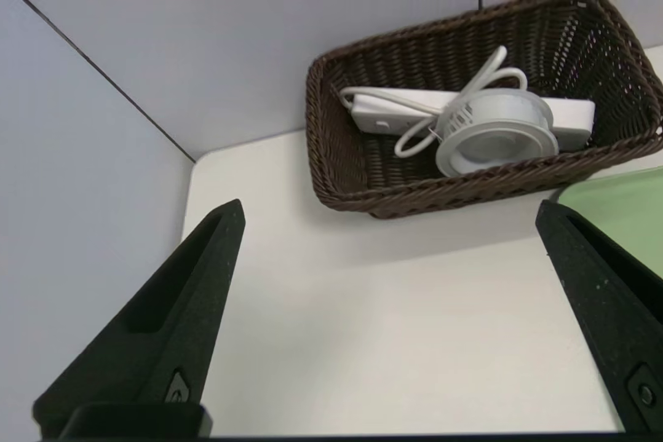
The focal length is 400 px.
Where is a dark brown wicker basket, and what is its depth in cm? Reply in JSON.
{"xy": [568, 39], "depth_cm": 40.0}
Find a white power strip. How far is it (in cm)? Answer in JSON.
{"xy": [385, 117], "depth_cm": 42.0}
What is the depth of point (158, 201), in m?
0.493
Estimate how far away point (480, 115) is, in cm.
33.5
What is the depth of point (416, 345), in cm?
37.4
